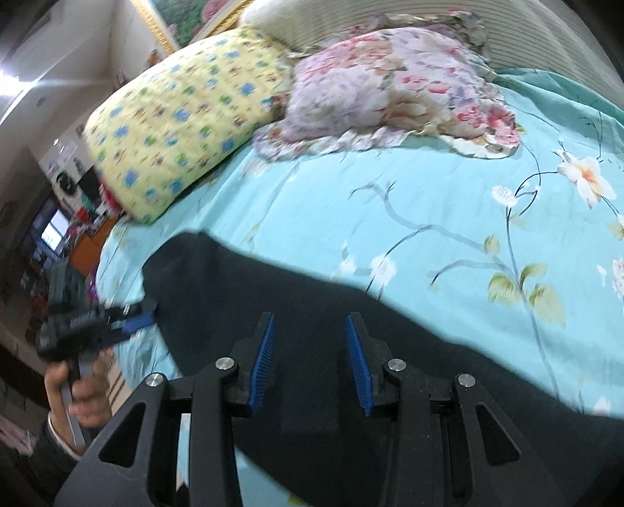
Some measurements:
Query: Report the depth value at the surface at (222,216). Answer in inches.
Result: It's roughly 14.8 in from the lens.
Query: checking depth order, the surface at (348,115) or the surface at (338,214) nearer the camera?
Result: The surface at (338,214) is closer to the camera.
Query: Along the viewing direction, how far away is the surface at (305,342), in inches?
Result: 6.6 in.
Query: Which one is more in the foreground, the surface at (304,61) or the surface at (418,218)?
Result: the surface at (418,218)
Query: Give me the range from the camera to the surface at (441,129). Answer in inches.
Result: Its depth is about 10.5 in.
